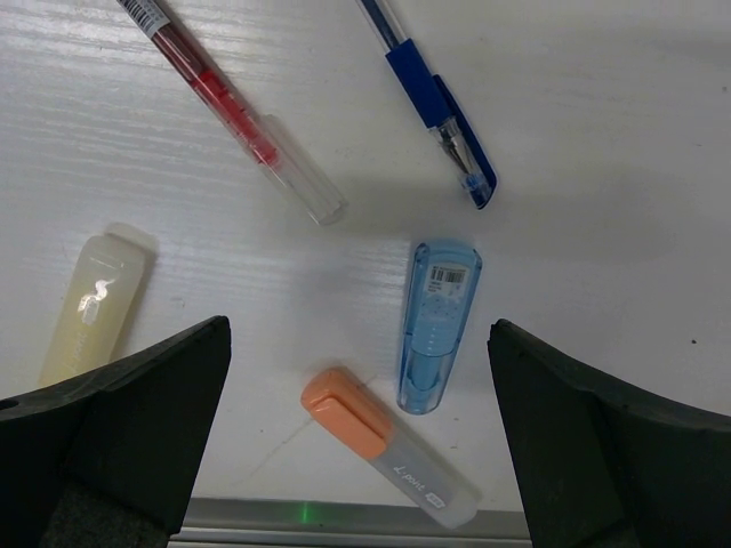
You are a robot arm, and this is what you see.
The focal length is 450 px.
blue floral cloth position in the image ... no blue floral cloth in view
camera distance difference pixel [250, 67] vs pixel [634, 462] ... 9.0 cm
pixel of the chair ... chair not found
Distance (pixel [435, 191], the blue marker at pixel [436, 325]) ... 5.5 cm
